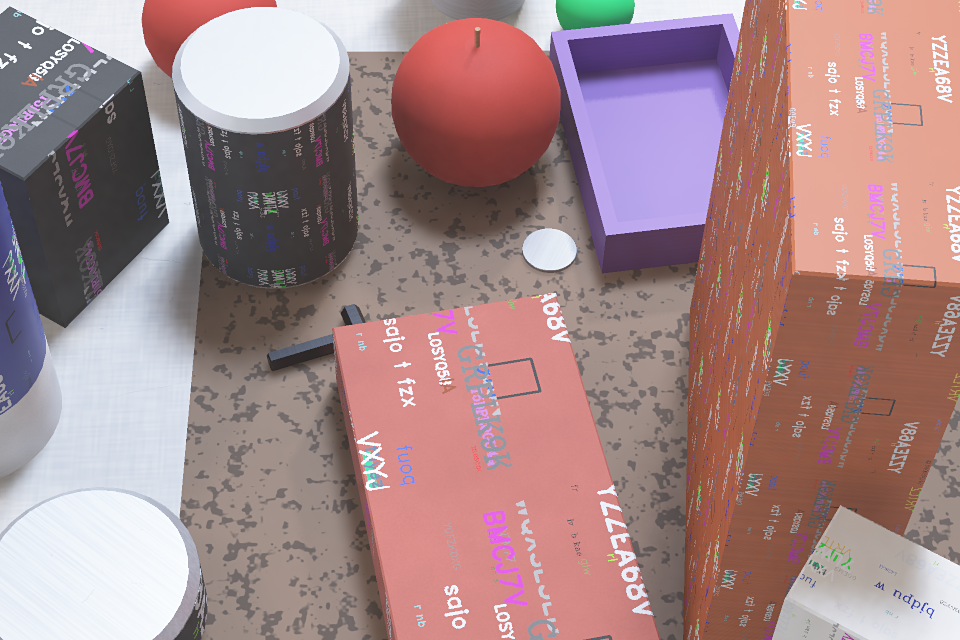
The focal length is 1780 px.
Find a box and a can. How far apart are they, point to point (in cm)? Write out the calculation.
Box: pixel (74, 163), depth ≈ 74.2 cm
Can: pixel (269, 145), depth ≈ 73.1 cm
Difference across the image ≈ 8.3 cm
Depth difference = 74.2 - 73.1 = 1.1 cm
Distance = √(difference across the image² + depth difference²) = √(8.3² + 1.1²) = 8.4 cm
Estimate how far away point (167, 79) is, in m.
0.891
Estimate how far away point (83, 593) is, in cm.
67.5
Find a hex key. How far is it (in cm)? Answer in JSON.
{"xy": [314, 345], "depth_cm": 78.2}
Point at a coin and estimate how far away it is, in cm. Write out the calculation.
Position in the image: (549, 250)
Opposite edges: (522, 251), (576, 251)
Size in pixels = 576 - 522 = 54 px
Real size ≈ 2.5 cm
Depth = focal length × real size / size in pixels = 1780 × 2.5 / 54 = 82.4 cm
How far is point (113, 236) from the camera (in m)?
0.795
